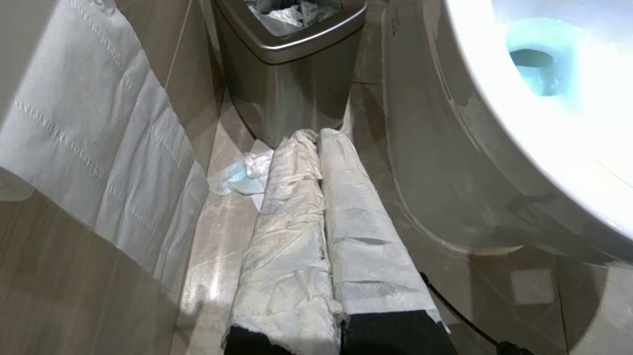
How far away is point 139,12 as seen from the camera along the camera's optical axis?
44.9cm

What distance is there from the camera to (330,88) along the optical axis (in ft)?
2.202

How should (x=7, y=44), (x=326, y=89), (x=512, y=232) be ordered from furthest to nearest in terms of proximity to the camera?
(x=326, y=89) > (x=512, y=232) > (x=7, y=44)

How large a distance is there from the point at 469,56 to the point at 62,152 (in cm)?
35.2

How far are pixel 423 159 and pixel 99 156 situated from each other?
0.523m

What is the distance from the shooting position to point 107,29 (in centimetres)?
20.4

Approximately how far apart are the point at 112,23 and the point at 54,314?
0.259 metres

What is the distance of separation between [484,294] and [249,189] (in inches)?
16.58

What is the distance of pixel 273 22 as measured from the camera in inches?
24.56

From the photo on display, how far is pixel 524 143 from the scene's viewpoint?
14.48 inches

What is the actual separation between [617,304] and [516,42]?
1.477 ft

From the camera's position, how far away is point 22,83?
15.3cm

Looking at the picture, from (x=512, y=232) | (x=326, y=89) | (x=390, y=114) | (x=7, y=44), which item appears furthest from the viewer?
(x=390, y=114)

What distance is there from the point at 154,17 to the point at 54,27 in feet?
1.159

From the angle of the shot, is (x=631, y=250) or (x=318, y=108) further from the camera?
(x=318, y=108)

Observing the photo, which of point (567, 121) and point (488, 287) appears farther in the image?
point (488, 287)

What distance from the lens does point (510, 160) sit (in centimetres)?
37.9

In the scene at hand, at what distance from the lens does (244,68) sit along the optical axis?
0.640 meters

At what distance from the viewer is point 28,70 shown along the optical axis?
0.156 metres

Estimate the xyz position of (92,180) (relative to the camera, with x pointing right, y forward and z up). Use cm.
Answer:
(-10.9, 20.3, -0.2)

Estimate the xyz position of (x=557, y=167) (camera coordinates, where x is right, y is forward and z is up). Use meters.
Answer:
(0.186, 0.359, 0.008)

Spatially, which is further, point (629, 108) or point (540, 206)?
point (629, 108)

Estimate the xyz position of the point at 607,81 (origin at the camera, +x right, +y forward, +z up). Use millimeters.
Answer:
(368, 591, 123)
